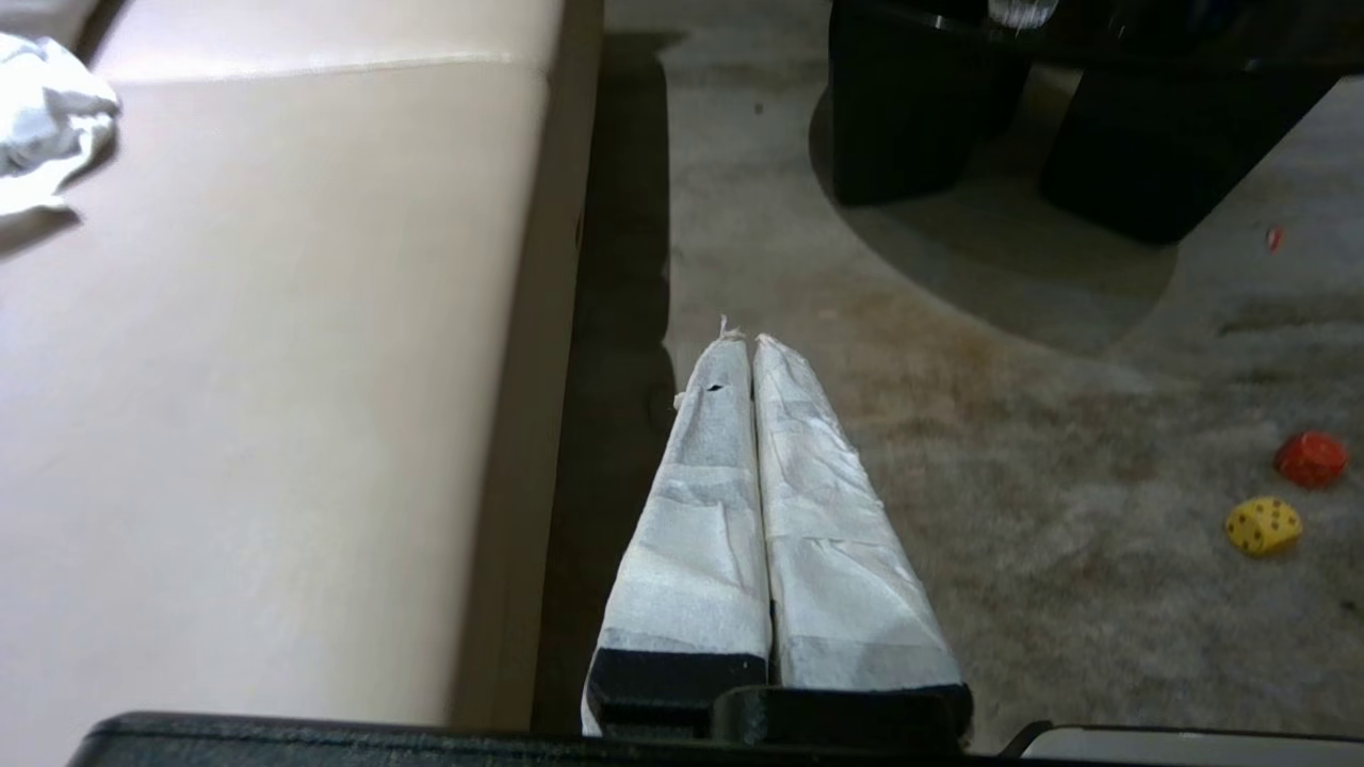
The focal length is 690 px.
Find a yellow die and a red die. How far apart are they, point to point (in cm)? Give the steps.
Yellow die: at (1262, 525), depth ~ 76.7 cm
Red die: at (1309, 458), depth ~ 82.0 cm
Gap across the image ~ 12.3 cm
Depth gap = 82.0 - 76.7 = 5.3 cm
Straight-line distance = sqrt(gap across the image**2 + depth gap**2) = sqrt(12.3**2 + 5.3**2) = 13.4 cm
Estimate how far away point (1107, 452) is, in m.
0.881
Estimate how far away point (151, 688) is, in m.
0.307
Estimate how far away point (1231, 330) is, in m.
1.008
